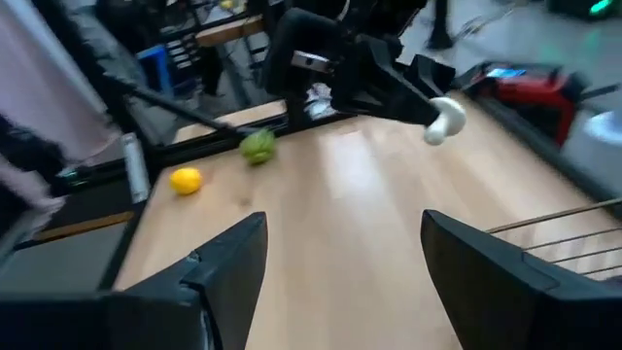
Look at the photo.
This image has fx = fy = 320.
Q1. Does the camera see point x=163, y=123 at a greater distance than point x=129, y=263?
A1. Yes.

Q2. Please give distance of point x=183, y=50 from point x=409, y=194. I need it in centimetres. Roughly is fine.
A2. Around 195 centimetres, point to point.

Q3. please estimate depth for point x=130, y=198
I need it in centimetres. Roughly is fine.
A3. About 75 centimetres from the camera.

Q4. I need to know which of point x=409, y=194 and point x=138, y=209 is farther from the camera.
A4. Point x=138, y=209 is further away.

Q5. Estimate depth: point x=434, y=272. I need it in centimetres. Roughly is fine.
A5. About 10 centimetres from the camera.

